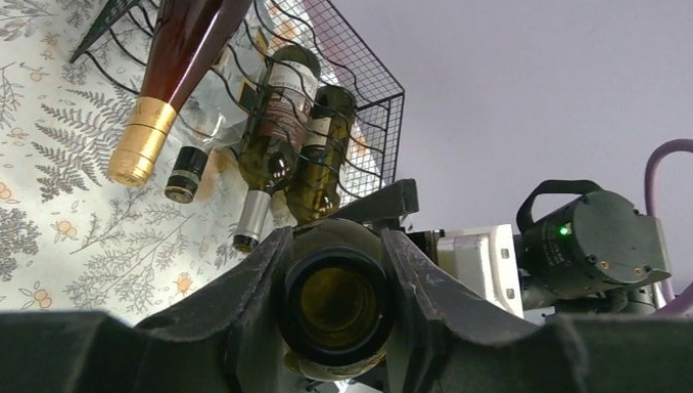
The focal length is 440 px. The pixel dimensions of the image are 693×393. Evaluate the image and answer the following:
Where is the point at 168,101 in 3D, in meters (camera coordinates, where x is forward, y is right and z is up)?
(0.332, -0.136, 0.072)

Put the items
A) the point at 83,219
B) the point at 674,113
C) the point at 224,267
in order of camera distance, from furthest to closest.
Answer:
the point at 674,113 → the point at 224,267 → the point at 83,219

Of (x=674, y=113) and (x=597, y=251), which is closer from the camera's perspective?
(x=597, y=251)

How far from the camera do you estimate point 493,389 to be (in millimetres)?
54

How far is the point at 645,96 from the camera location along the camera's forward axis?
0.625 meters

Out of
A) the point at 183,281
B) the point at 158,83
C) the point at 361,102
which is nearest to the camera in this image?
the point at 158,83

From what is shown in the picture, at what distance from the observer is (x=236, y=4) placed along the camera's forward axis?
1.255 ft

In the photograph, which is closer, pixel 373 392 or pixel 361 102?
pixel 373 392

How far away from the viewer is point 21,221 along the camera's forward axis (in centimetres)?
37.2

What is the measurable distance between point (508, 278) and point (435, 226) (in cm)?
69.7

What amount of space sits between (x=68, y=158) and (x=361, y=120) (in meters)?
0.470

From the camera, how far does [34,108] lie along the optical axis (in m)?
0.392

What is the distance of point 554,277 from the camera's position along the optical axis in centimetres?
26.8

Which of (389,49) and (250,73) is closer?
(250,73)

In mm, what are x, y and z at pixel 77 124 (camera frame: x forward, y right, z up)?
(419, -260, 70)

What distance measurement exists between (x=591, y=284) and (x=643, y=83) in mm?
506

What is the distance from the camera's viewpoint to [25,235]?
0.372 m

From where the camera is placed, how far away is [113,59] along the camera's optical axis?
460mm

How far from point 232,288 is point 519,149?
2.425 ft

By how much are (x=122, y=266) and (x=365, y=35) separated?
0.540m

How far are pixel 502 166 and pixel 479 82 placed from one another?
0.159 m

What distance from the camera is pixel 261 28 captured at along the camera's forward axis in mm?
545

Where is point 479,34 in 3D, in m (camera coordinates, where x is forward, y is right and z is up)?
(0.680, 0.210, 0.255)
